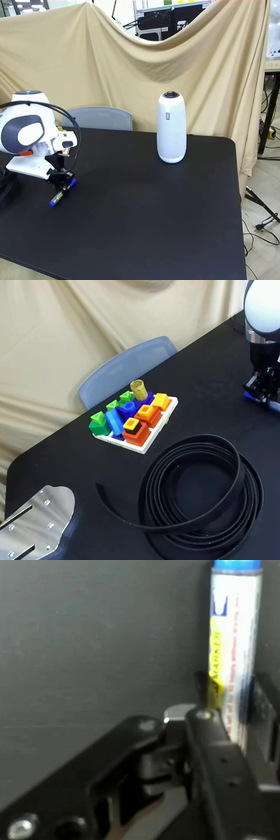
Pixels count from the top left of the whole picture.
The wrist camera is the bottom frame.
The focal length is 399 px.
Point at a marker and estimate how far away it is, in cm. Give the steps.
Position in the image: (236, 627)
Endpoints: (209, 650), (255, 652)
Apparent size = √((255 - 209)² + (652 - 650)²) = 46 px
Real size ≈ 1.9 cm
Distance from the camera = focal length × real size / apparent size = 399 × 1.9 / 46 = 16.5 cm
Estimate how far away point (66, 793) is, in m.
0.09
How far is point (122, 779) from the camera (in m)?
0.10
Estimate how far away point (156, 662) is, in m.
0.18
